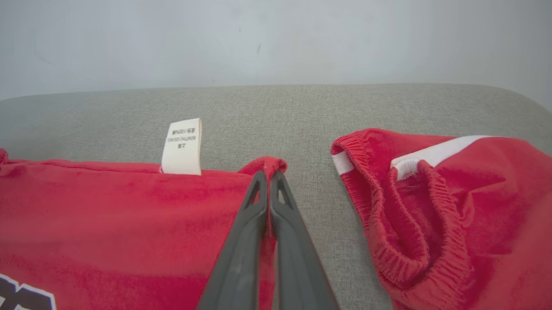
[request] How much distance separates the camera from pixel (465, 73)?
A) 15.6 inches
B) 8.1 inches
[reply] A
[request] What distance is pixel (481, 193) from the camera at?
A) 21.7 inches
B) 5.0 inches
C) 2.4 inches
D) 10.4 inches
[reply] B
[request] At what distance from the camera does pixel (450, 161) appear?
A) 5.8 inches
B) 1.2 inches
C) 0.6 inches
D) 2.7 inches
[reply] A
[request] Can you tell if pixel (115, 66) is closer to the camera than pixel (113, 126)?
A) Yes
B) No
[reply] B
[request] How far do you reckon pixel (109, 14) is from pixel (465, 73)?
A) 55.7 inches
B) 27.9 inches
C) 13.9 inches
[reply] B
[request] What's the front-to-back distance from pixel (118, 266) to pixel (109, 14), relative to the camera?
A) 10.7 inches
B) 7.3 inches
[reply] A
